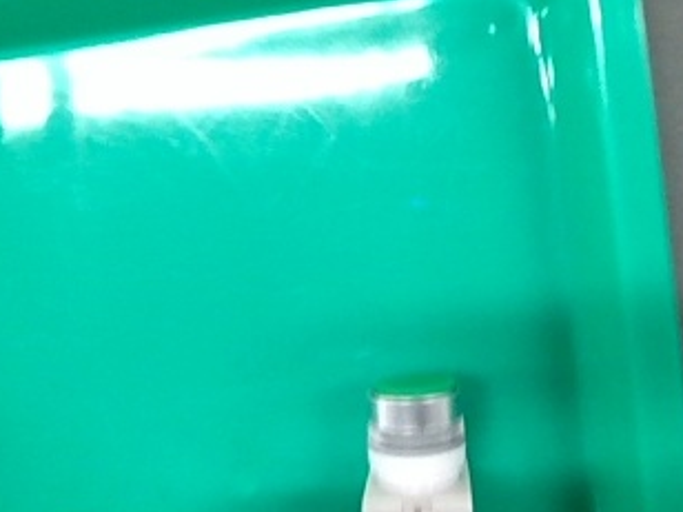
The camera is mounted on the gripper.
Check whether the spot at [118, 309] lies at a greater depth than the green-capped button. yes
